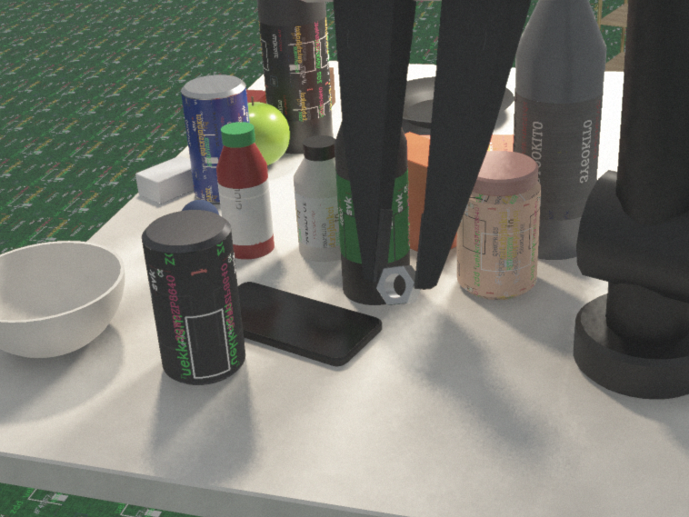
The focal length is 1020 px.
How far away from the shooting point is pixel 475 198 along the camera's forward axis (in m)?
0.83

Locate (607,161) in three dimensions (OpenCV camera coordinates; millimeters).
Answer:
(288, -106, 1119)

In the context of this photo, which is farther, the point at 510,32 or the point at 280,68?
the point at 280,68

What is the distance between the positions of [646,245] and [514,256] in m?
0.16

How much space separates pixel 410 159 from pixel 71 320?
0.33m

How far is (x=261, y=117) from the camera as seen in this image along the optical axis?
111.4 cm

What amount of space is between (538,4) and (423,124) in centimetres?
37.0

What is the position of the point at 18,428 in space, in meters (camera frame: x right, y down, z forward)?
(-0.240, 0.125, 0.749)

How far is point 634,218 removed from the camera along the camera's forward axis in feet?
2.31

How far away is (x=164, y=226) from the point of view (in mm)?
755

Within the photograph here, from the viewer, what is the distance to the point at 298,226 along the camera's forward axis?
0.95m

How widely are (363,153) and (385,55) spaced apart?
4.2cm

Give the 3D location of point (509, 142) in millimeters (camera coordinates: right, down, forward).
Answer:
(181, -128, 1125)

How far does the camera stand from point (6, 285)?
874 mm

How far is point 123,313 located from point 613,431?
423 millimetres

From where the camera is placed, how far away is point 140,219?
1.05 meters

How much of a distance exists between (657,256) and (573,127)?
0.21m

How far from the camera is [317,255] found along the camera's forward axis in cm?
94.8

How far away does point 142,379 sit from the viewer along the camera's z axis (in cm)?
79.7
